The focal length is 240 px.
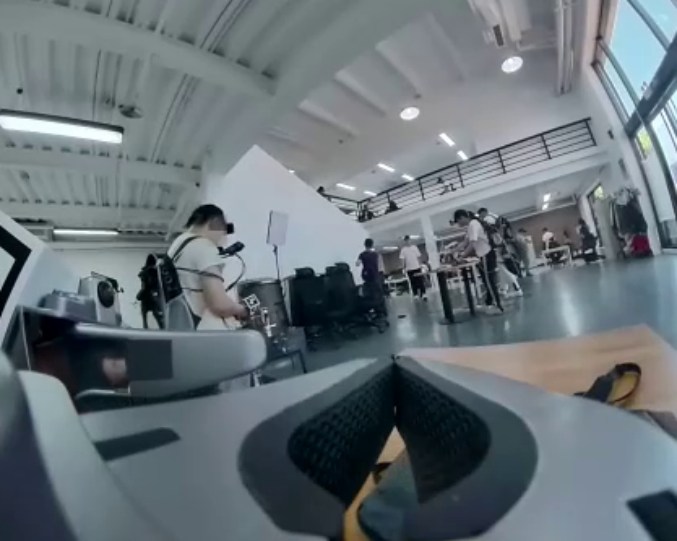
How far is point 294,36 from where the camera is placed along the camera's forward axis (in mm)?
1435

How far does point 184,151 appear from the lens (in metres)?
2.785

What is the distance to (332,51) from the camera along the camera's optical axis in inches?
55.25

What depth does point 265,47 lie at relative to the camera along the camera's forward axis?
1524 millimetres

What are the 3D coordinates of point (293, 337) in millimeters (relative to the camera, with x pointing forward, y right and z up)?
(1893, -352, -505)

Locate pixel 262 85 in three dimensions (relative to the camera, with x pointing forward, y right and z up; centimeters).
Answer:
(180.3, -74.1, 156.2)

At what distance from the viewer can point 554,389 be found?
45.7 centimetres

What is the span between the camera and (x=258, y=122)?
7.056ft

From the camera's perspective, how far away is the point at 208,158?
2964 mm

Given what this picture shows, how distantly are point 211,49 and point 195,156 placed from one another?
1749 millimetres

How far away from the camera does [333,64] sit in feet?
4.911

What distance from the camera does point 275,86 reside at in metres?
1.849

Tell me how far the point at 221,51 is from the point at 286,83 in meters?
0.607

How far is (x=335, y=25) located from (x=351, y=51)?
247 mm

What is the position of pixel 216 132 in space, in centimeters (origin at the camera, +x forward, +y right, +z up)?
(252.2, -146.7, 151.9)

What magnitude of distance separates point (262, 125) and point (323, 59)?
0.941 meters
